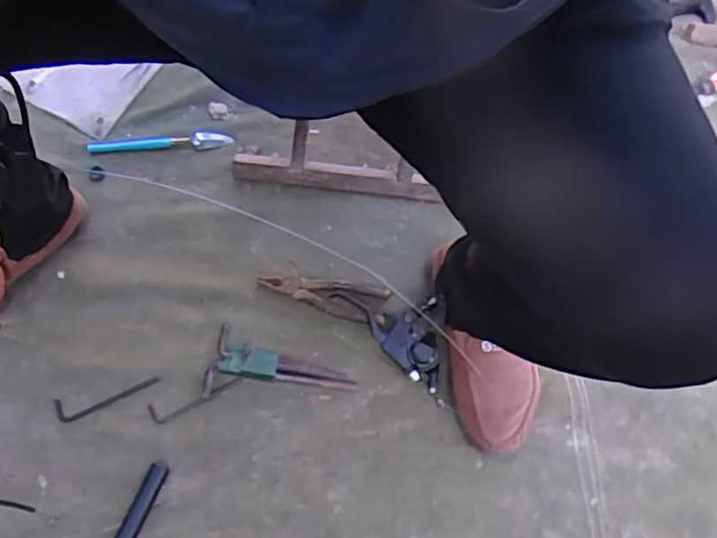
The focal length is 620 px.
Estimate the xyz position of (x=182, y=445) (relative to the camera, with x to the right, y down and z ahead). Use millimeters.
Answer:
(-202, 201, 691)

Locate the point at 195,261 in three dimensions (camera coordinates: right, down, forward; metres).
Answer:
(-0.216, -0.010, 0.796)

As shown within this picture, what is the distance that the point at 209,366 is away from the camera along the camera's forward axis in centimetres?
73.7

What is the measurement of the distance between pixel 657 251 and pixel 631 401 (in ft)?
1.49

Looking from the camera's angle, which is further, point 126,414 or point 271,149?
point 271,149

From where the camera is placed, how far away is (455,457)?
0.74m

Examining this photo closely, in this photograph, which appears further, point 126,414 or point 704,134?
point 126,414

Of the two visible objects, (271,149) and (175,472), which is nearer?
(175,472)

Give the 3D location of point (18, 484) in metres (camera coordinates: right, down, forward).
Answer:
(-0.381, 0.243, 0.656)

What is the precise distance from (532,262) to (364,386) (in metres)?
0.37

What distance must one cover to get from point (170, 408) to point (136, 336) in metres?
0.10

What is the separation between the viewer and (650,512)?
75.0 cm

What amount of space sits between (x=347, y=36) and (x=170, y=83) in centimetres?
69.9

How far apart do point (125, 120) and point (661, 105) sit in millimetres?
696

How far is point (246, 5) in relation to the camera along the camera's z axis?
0.857 ft

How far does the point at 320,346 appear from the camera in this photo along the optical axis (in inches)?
30.61

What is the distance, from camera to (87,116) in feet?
2.80

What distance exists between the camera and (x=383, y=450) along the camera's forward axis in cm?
73.4

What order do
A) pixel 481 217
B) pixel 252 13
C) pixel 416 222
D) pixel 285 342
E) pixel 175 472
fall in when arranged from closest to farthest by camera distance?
pixel 252 13 < pixel 481 217 < pixel 175 472 < pixel 285 342 < pixel 416 222

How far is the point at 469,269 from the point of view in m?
0.66

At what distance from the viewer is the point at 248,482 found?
69.1 centimetres

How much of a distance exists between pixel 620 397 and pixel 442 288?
10.19 inches

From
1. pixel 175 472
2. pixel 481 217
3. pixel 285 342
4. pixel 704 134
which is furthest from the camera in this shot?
pixel 285 342
